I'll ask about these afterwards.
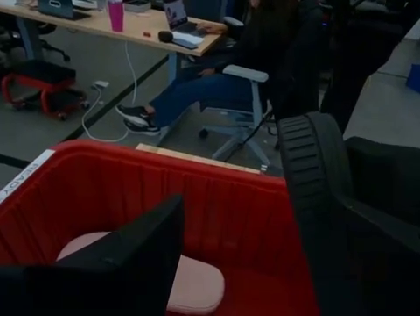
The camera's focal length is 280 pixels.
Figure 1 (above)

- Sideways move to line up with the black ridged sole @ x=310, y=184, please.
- 2.0 centimetres to the right
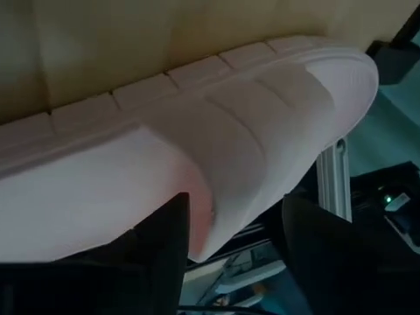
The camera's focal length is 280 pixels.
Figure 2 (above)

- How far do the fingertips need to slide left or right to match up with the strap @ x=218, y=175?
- 0.8 centimetres to the left
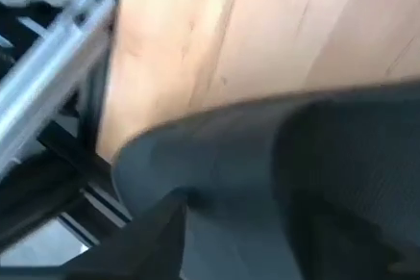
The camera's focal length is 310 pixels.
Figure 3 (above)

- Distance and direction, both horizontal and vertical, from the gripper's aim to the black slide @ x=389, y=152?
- 5.2 centimetres to the right / 1.5 centimetres up
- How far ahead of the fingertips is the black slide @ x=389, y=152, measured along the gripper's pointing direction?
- 0.7 centimetres
